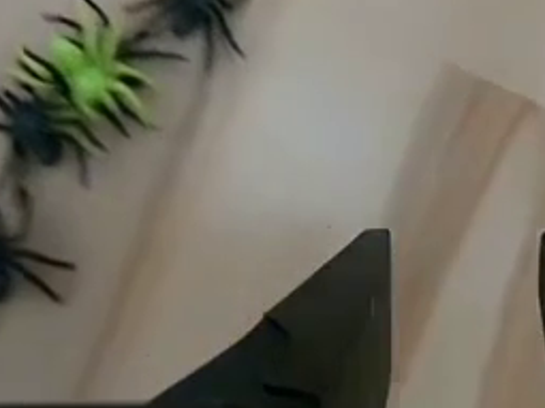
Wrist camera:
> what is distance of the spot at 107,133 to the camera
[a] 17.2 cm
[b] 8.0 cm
a
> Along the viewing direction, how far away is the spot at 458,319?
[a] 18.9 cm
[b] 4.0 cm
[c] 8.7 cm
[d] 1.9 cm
a
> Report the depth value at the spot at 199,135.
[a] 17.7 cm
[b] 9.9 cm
a
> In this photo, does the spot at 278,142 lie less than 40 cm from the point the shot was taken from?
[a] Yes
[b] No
a
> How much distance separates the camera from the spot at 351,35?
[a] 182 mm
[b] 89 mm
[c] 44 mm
a
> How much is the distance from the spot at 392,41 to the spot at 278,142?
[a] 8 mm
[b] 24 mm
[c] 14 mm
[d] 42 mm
d
